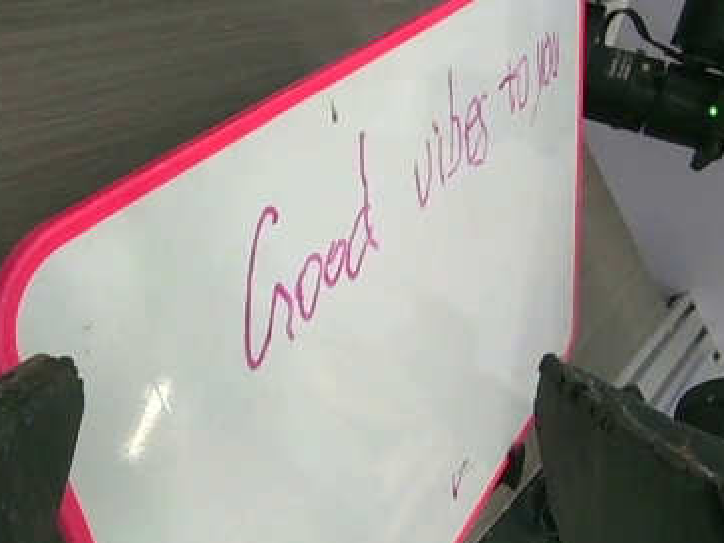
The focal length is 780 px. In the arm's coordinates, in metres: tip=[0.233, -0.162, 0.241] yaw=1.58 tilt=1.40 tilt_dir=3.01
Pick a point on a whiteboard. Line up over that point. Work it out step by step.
Whiteboard: at (309, 311)
Going straight down, the gripper lands at: (115, 453)
Error right in the picture ≈ 0.068 m
Error up in the picture ≈ 0.060 m
Picture right, in the arm's axes = (cos(yaw), sin(yaw)) = (cos(1.58), sin(1.58)) = (-0.009, 1.000)
Picture up, in the arm's axes = (-sin(yaw), cos(yaw)) = (-1.000, -0.009)
Move = error right * picture right + error up * picture up = 0.068 * (-0.009, 1.000) + 0.060 * (-1.000, -0.009) = (-0.061, 0.067) m
Target = tip + move = (0.233, -0.162) + (-0.061, 0.067) = (0.172, -0.095) m
Length of the move = sqrt((-0.061)^2 + 0.067^2) = 0.091 m
Already lined up (within 0.02 m)? 0.091 >= 0.02, so no
